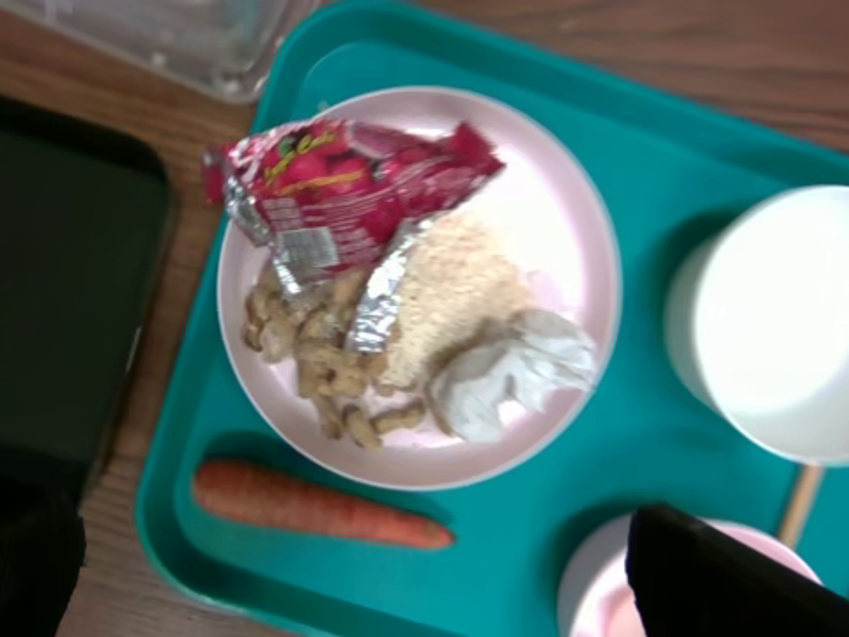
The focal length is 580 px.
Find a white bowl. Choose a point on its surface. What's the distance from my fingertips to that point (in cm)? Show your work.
Where the fingertips would meet: at (351, 523), depth: about 9.5 cm
White bowl: at (793, 301), depth: about 28.7 cm
Ahead = object depth - fingertip depth = 28.7 - 9.5 = 19.2 cm
Right of the fingertips: about 22.1 cm
Down from the fingertips: about -4.3 cm
Distance = sqrt(ahead^2 + right^2 + down^2) = sqrt(19.2^2 + 22.1^2 + (-4.3)^2) = 29.6 cm
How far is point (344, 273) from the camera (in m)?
0.26
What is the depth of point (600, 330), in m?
0.27
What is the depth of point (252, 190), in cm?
23.4
